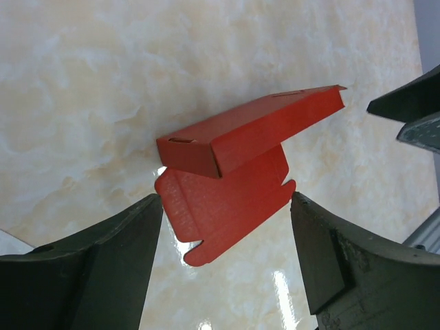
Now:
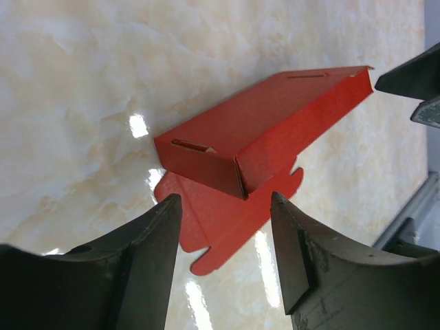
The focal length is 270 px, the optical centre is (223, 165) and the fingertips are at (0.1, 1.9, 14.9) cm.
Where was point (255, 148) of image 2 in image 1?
[229, 138]
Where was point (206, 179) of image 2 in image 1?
[194, 167]
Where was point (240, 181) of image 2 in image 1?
[214, 162]
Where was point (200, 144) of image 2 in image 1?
[187, 139]
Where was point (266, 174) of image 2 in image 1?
[238, 159]
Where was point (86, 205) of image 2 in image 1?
[99, 189]
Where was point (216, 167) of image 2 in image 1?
[197, 154]
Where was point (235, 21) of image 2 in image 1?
[230, 53]
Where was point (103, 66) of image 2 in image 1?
[120, 82]
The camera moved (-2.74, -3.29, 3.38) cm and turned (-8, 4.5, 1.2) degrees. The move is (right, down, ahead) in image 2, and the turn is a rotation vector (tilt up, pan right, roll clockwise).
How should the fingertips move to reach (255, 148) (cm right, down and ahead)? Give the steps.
Same point in image 1: (229, 138)
Lens distortion: small
Corrected for the turn = (229, 138) rotated by (8, -4.5, -1.2) degrees = (207, 99)
Disparity in y = 99 - 148 = -49 px
Pixels from centre = 99 - 165 = -66 px
Depth = (focal length · move down - pixels from centre · move ahead) / disparity = (270 · (-3.29) - (-66) · 3.38) / (-49) = (-888.3 - (-223.08)) / (-49) = -665.22 / (-49) = 13.6 cm
Right of the camera = (x - centre x) · depth / focal length = (255 - 223) · 13.6 / 270 = 1.6 cm
Down from the camera = (y - centre y) · depth / focal length = (148 - 165) · 13.6 / 270 = -0.9 cm
From the fingertips = (right, down, depth) - fingertips = (1.6, -0.9, 13.6) - (0.1, 1.9, 14.9) = (1.5, -2.8, -1.3) cm
Between the fingers? no
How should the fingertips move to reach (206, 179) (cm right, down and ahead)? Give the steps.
Same point in image 1: (194, 167)
Lens distortion: small
Corrected for the turn = (194, 167) rotated by (8, -4.5, -1.2) degrees = (172, 130)
Disparity in y = 130 - 179 = -49 px
Pixels from centre = 130 - 165 = -35 px
Depth = (focal length · move down - pixels from centre · move ahead) / disparity = (270 · (-3.29) - (-35) · 3.38) / (-49) = (-888.3 - (-118.3)) / (-49) = -770 / (-49) = 15.7 cm
Right of the camera = (x - centre x) · depth / focal length = (206 - 223) · 15.7 / 270 = -1.0 cm
Down from the camera = (y - centre y) · depth / focal length = (179 - 165) · 15.7 / 270 = 0.8 cm
From the fingertips = (right, down, depth) - fingertips = (-1.0, 0.8, 15.7) - (0.1, 1.9, 14.9) = (-1.1, -1.1, 0.8) cm
Between the fingers? maybe
